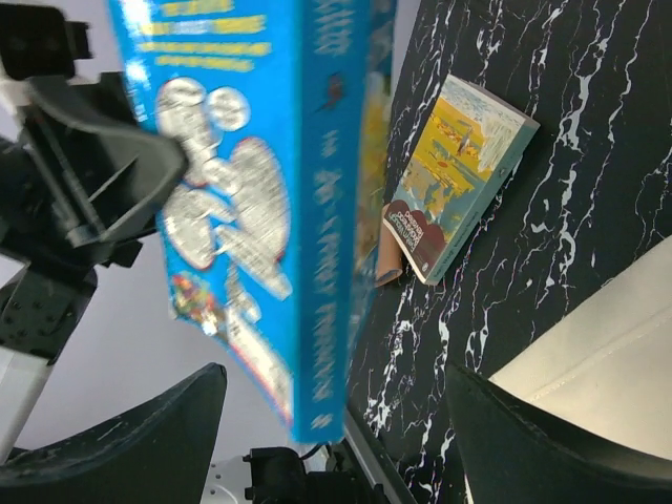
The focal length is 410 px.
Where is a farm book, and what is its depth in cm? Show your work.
Pixel: (475, 139)
Edges: (407, 256), (495, 96)
Apparent span = √((495 − 407)² + (256 − 96)²) = 183 px
Real span ≈ 19.2 cm
Depth = focal length × real span ÷ apparent span = 410 × 19.2 ÷ 183 = 43.0 cm
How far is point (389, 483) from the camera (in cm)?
44.9
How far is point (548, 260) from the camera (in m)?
0.323
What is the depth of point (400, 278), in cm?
52.7
